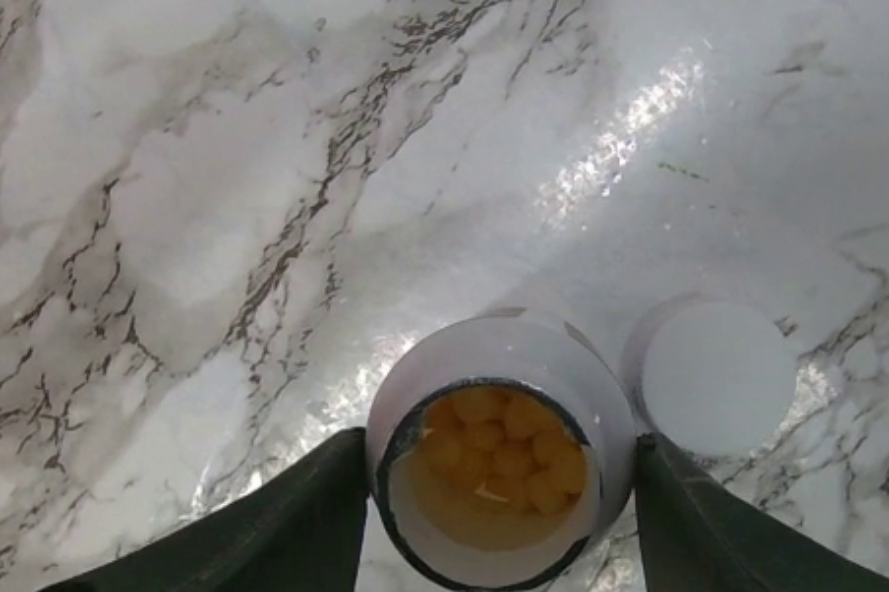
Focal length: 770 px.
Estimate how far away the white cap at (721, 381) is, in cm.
20.0
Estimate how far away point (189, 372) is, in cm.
20.6
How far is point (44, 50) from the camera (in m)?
0.200
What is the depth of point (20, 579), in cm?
21.2
